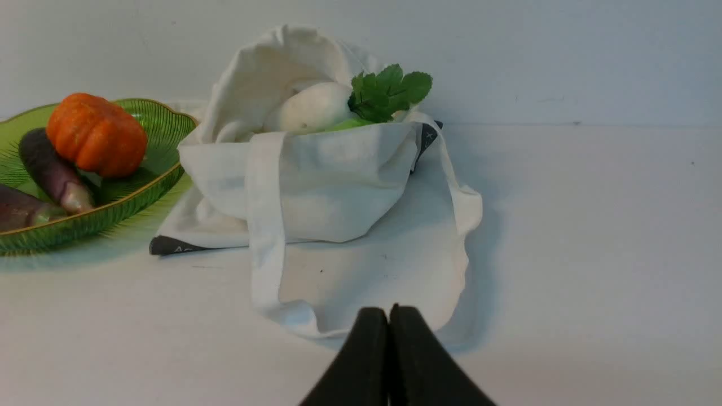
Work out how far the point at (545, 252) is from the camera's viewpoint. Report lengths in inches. The depth is 14.8 in.
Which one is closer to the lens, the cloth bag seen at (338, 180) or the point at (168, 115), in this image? Should be the cloth bag seen at (338, 180).
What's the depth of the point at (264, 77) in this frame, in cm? It's roughly 46.9 cm from the lens.
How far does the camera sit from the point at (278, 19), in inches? 20.4 in.
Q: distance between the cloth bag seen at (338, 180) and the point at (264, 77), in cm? ~15.7 cm
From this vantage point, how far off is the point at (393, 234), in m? I'd estimate 0.402 m.
